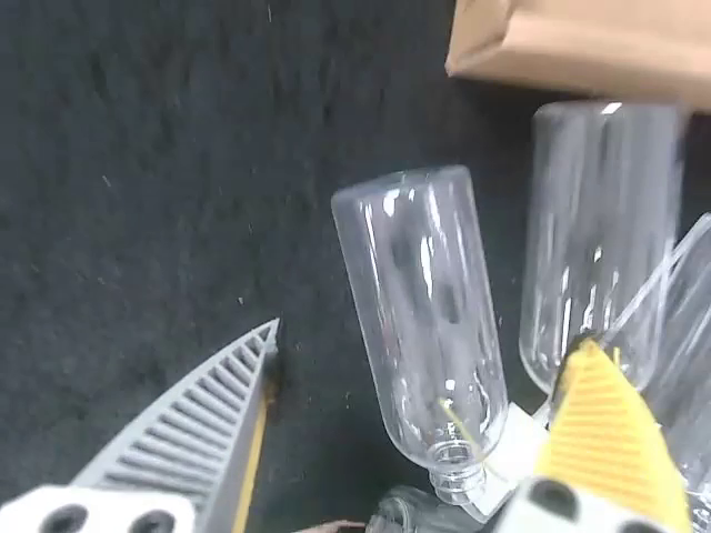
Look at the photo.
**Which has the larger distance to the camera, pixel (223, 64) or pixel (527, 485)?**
pixel (223, 64)

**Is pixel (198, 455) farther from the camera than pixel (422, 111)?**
No.

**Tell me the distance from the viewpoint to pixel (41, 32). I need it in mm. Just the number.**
167

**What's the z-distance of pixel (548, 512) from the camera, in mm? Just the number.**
73

